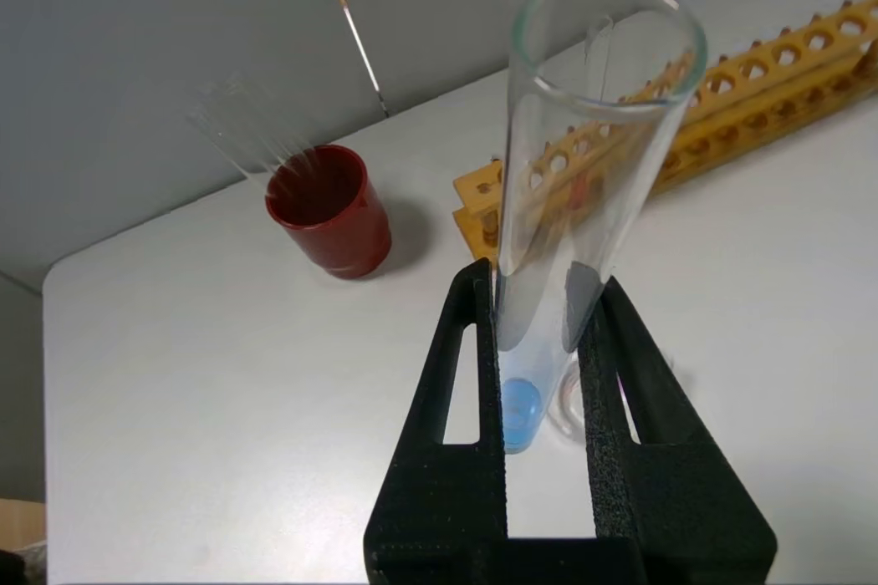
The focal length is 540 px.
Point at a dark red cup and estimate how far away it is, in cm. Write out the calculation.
Position in the image: (322, 201)
Edges: (290, 159), (382, 260)
Apparent size = sqrt((382 - 290)^2 + (260 - 159)^2) = 137 px
Physical size ≈ 11.1 cm
Depth = focal length * physical size / apparent size = 540 * 11.1 / 137 = 43.8 cm
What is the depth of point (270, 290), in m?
0.489
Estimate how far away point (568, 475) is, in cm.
38.1
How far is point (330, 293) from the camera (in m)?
0.477
